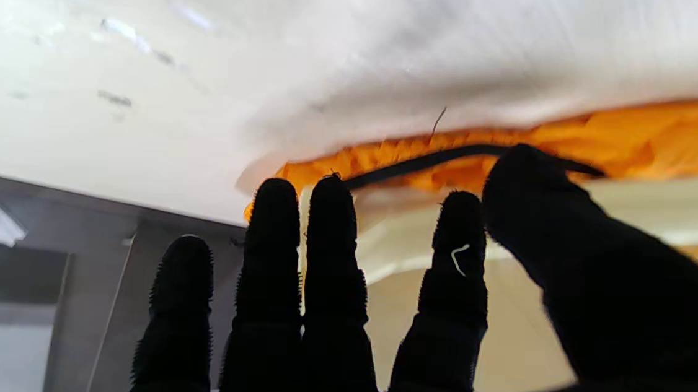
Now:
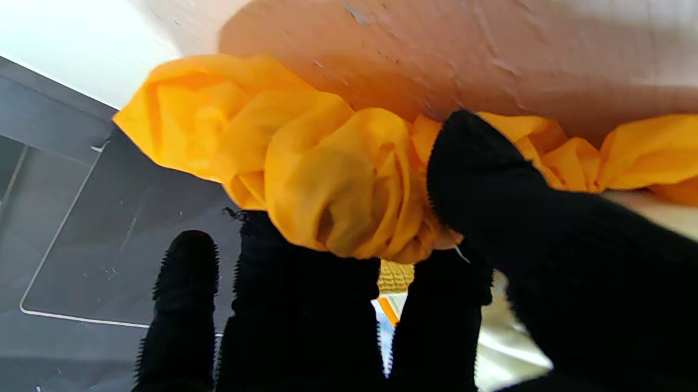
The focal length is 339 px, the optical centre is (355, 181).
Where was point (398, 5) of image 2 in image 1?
[342, 92]
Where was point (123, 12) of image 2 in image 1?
[144, 134]
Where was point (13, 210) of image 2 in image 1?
[67, 313]
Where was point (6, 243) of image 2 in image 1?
[66, 342]
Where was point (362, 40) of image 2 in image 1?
[324, 116]
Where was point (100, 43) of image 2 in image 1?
[125, 157]
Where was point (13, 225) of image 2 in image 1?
[69, 324]
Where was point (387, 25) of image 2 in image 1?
[339, 104]
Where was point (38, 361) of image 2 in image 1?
out of view
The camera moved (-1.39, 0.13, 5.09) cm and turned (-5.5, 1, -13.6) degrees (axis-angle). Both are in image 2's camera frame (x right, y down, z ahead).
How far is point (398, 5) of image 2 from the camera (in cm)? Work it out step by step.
In image 1: (342, 92)
Lens distortion: small
With the camera's turn undone = (342, 92) rotated by (5.5, -1, 13.6) degrees = (362, 55)
Shift in y = 55 - 5 = 50 px
Pixels from centre = 55 - 181 = -126 px
Depth = (focal length × move down - pixels from centre × move ahead) / shift = (339 × 0.13 - (-126) × 5.09) / 50 = (44.07 - (-641.34)) / 50 = 685.41 / 50 = 13.7 cm
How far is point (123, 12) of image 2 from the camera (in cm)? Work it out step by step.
In image 1: (144, 134)
Lens distortion: small
With the camera's turn undone = (144, 134) rotated by (5.5, -1, 13.6) degrees = (152, 49)
Shift in y = 49 - 12 = 37 px
Pixels from centre = 49 - 181 = -132 px
Depth = (focal length × move down - pixels from centre × move ahead) / shift = (339 × 0.13 - (-132) × 5.09) / 37 = (44.07 - (-671.88)) / 37 = 715.95 / 37 = 19.4 cm
